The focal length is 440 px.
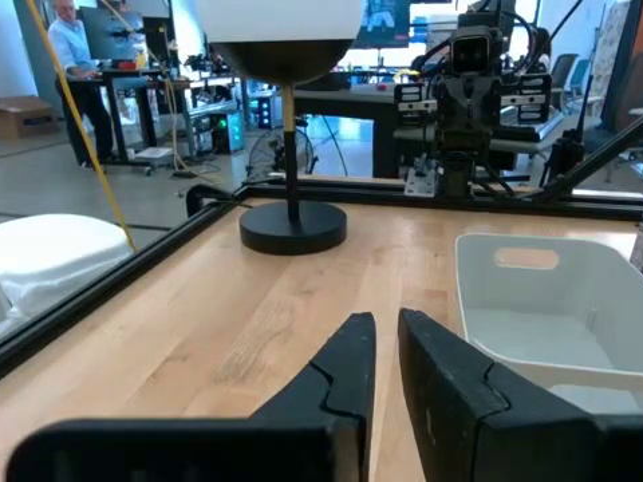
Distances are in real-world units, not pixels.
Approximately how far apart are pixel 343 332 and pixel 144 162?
459.9 centimetres

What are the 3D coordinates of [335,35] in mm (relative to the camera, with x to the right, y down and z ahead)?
(16, -232, 490)

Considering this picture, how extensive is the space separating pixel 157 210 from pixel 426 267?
2.986 metres

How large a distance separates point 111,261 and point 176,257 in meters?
0.763

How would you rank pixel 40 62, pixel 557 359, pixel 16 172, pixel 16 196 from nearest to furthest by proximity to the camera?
pixel 557 359 < pixel 16 196 < pixel 16 172 < pixel 40 62

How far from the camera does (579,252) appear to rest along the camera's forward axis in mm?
372

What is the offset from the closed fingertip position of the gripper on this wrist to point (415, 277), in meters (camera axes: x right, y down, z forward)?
(0.097, 0.024, 0.401)

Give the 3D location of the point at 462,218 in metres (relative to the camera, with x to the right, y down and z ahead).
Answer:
(0.230, -0.036, 0.695)

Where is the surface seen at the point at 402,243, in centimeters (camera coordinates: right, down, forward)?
(11.4, 0.3, 60.4)

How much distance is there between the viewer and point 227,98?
4.654m

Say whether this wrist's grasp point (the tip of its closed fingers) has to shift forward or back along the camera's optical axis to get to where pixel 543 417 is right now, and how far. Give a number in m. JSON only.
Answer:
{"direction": "back", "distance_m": 0.054}

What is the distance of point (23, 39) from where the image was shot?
5349mm

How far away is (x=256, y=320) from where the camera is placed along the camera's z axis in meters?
0.431

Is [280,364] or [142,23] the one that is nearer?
[280,364]

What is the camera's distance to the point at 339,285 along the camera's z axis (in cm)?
49.6

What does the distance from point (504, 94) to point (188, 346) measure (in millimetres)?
447

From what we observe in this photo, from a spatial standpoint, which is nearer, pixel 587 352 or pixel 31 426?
pixel 31 426

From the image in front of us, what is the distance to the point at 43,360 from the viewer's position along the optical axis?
0.382 metres

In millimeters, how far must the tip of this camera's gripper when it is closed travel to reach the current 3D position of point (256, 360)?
287

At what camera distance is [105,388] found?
1.138 feet

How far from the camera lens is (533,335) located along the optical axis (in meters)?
0.390

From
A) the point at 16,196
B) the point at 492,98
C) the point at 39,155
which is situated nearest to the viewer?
the point at 492,98

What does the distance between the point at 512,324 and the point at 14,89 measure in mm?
6546

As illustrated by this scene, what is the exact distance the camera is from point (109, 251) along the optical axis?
1.213m

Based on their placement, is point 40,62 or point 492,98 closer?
point 492,98

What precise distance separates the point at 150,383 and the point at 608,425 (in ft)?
1.206

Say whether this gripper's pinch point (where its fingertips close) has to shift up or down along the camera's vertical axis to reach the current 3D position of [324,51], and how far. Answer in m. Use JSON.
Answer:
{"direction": "up", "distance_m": 0.238}
